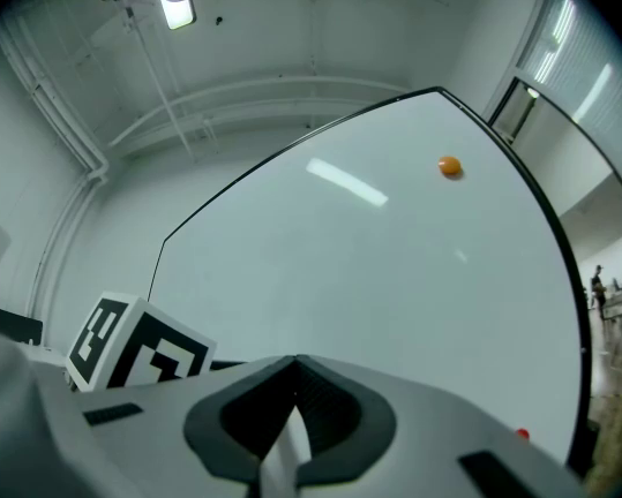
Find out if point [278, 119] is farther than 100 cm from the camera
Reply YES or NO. YES.
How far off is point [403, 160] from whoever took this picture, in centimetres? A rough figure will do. 24 cm.
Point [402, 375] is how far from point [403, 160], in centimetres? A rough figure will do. 28 cm.
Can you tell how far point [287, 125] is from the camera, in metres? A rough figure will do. 2.00 m.
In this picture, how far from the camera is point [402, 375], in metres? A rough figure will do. 0.14 m.
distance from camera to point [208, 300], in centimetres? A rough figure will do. 34 cm.
